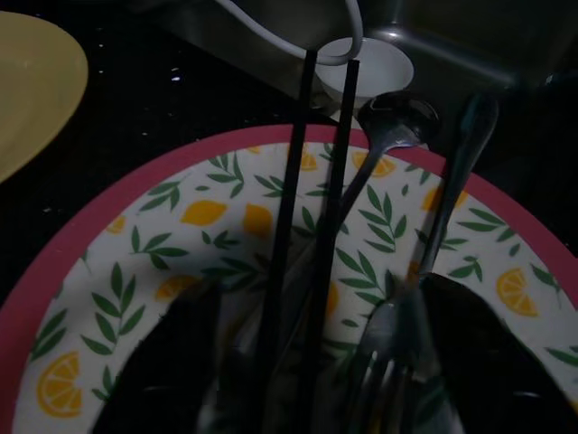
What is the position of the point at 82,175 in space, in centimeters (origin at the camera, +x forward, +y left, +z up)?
(18.9, 11.0, 2.3)

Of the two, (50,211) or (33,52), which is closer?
(50,211)

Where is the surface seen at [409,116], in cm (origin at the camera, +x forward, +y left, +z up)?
(18.8, -6.2, 5.4)

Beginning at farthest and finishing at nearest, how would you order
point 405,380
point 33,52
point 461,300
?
1. point 33,52
2. point 405,380
3. point 461,300

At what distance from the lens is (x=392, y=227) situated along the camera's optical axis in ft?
0.52

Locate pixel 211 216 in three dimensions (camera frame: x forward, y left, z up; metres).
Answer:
(0.161, 0.035, 0.001)

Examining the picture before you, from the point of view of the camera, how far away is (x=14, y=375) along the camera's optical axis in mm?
120

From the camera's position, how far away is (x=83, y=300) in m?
0.14

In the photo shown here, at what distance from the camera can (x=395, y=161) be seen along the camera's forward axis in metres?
0.18

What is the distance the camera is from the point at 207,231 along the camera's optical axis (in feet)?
0.52

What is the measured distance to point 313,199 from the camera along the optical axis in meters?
0.17

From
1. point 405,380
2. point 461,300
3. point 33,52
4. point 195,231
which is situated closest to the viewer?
point 461,300

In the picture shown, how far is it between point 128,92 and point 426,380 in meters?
0.23

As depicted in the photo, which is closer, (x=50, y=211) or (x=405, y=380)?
(x=405, y=380)

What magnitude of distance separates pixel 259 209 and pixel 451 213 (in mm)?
84

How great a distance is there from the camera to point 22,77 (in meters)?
0.23

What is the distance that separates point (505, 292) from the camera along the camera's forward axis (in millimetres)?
143

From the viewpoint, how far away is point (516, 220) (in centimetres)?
15.6

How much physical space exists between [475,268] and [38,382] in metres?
0.17

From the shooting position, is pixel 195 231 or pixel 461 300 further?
pixel 195 231

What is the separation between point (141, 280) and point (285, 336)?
0.202 ft

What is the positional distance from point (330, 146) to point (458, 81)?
49.6 cm

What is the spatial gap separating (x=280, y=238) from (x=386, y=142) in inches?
2.97
